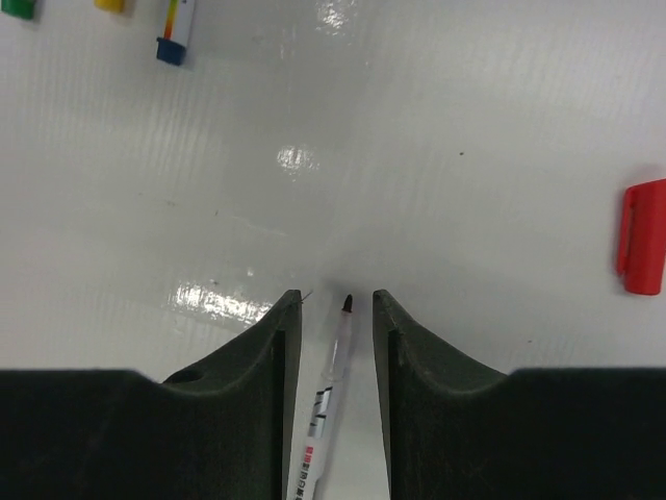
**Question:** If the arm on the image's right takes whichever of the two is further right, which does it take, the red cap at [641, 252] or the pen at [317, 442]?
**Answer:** the red cap

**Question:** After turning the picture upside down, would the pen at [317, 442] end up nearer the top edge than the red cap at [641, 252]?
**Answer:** yes

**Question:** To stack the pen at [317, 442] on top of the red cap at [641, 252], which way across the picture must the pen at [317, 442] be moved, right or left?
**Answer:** right

